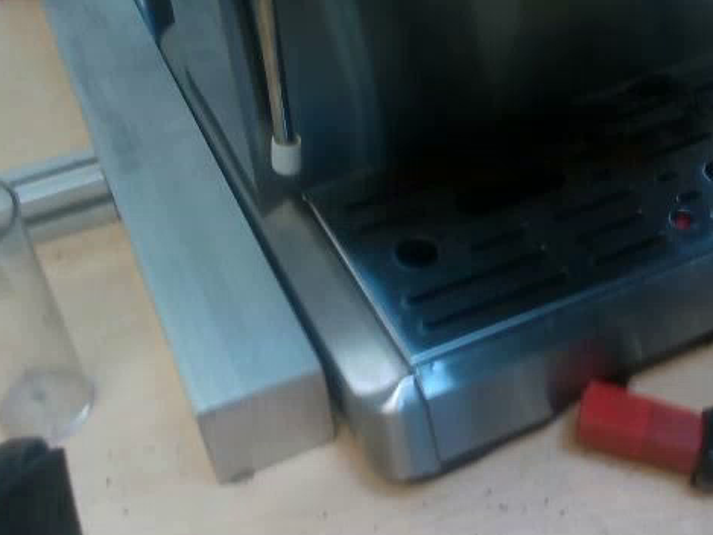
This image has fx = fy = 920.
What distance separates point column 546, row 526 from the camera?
35.7 cm
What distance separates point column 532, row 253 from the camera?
38.5 cm
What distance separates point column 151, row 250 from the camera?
40.7 cm
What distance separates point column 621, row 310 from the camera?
36.5 cm
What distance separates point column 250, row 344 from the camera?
36.6 cm
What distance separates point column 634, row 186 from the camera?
41.0 cm
